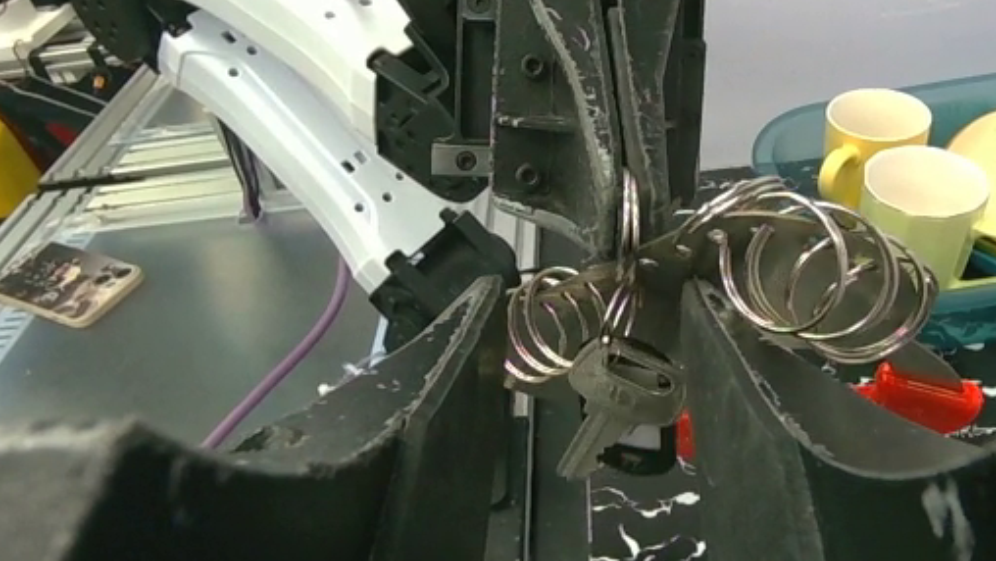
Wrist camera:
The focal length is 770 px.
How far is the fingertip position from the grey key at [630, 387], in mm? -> 19 mm
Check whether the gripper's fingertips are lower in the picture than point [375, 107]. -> yes
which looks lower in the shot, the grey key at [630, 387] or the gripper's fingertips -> the grey key at [630, 387]
